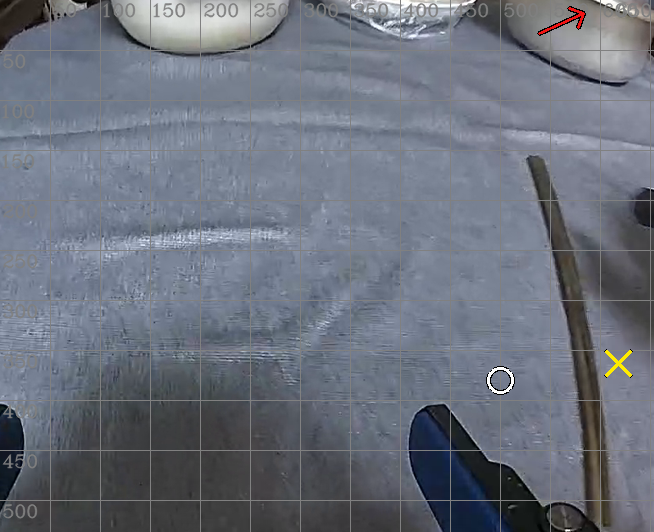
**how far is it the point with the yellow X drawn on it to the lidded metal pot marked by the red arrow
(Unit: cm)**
Approx. 35.0 cm.

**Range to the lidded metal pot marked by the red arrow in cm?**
Approx. 41.6 cm.

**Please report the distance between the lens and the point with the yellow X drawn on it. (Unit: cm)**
Approx. 23.9 cm.

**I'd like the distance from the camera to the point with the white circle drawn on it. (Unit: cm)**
Approx. 22.4 cm.

